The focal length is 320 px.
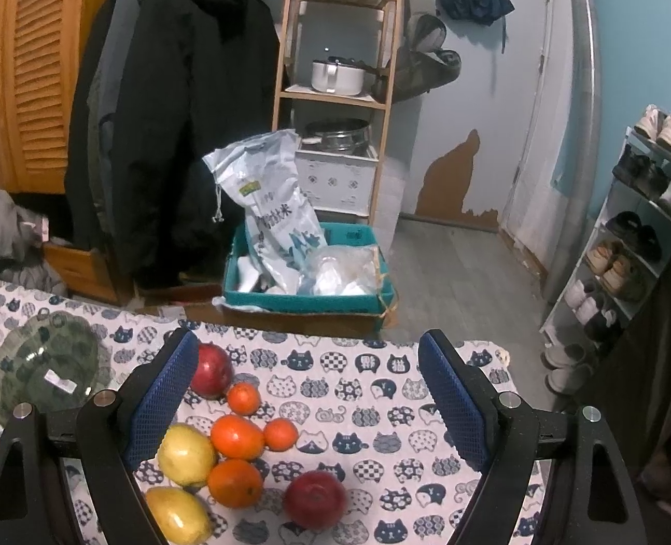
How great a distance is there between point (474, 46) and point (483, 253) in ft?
3.60

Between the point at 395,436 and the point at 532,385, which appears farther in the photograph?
the point at 532,385

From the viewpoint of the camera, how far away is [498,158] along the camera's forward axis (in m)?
1.57

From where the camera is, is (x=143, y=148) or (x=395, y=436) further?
(x=143, y=148)

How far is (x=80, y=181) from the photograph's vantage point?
1.885 ft

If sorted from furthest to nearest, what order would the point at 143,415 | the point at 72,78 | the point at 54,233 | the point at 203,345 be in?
the point at 54,233, the point at 72,78, the point at 203,345, the point at 143,415

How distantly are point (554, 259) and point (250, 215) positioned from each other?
4.580 ft

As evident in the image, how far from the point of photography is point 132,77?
18.43 inches

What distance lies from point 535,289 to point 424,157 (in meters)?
0.91

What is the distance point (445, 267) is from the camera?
1.46 metres

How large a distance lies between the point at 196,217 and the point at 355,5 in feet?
2.72

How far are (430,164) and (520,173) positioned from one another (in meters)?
0.59

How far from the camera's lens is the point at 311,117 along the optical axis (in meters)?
0.96

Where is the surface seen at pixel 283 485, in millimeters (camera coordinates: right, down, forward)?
(-57, 265, 329)

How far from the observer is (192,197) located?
0.69 metres

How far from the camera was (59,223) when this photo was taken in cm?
84.4

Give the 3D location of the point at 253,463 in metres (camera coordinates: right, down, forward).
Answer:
(-0.098, 0.246, 0.346)

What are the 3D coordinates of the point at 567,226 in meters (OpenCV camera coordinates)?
(1.070, -0.187, 1.179)

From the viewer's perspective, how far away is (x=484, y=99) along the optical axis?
53.97 inches

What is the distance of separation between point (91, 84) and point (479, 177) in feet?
5.95

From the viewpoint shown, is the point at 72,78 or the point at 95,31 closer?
the point at 95,31

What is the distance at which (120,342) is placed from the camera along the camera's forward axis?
1.420ft

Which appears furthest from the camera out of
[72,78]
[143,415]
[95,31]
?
[72,78]
